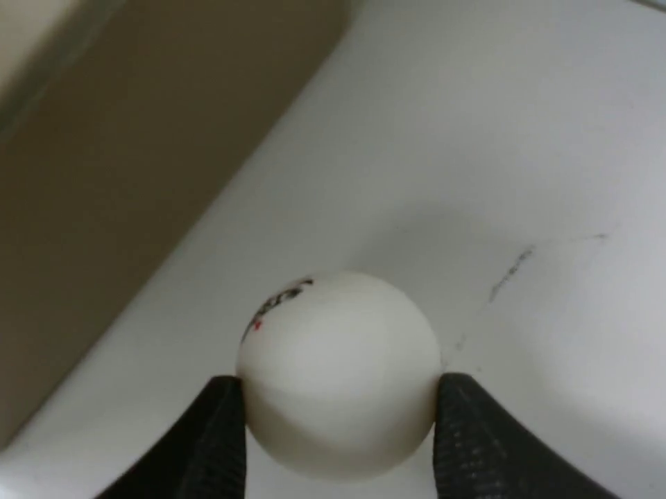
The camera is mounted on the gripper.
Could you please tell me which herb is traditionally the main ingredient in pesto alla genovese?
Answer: Fresh basil
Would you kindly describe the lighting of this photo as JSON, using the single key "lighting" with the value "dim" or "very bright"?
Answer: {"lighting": "dim"}
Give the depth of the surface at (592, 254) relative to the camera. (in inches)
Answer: 5.7 inches
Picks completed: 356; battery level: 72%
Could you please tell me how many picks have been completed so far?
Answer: 356 picks
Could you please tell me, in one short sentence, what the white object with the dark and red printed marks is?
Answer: It is a small white ball that looks like a table tennis ball.
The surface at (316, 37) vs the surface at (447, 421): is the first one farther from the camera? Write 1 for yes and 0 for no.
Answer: 1
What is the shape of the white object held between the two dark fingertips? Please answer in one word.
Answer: Round
